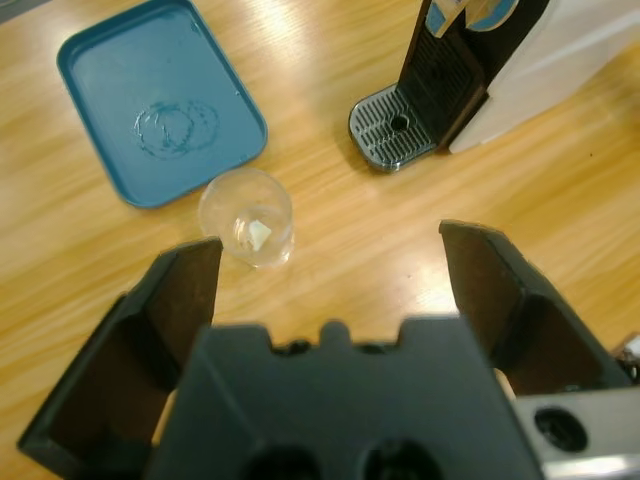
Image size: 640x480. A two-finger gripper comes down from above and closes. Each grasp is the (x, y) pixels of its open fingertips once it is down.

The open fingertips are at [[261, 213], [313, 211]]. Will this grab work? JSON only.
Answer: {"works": true}

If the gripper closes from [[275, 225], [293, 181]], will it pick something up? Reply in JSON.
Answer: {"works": true}

